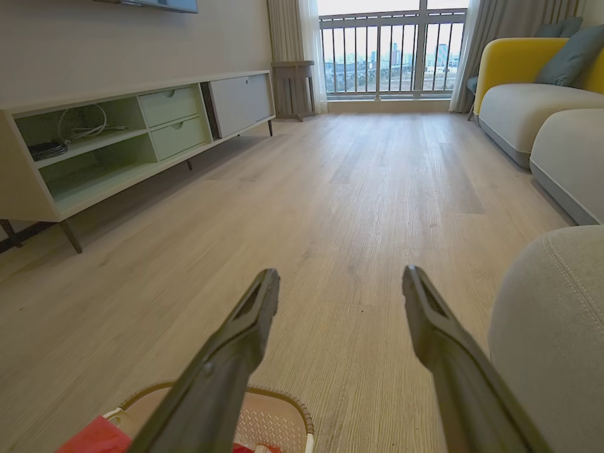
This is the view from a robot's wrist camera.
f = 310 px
Query: Give me the depth of pixel (221, 31).
Result: 2.59m.
Query: What's the camera's distance to the pale low cabinet near (92, 145)?
Result: 1.26m.
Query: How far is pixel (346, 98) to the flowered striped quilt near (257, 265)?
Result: Not in frame.
Query: Estimate how far from the lens pixel (557, 267) is.
Result: 0.37m.
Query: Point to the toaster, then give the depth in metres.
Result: No toaster in view.
